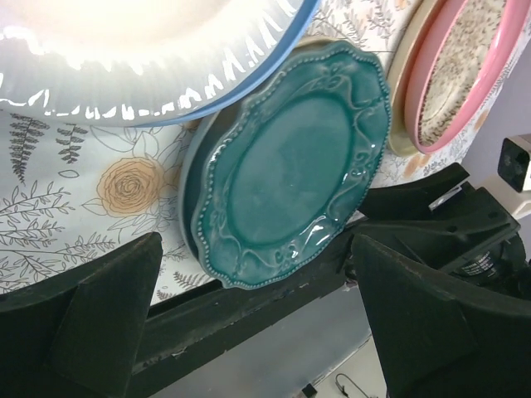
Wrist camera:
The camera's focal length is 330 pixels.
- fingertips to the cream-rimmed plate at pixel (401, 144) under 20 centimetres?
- no
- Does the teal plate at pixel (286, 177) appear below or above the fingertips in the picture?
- above
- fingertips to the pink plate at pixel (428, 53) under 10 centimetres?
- no
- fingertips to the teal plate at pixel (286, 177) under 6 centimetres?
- no
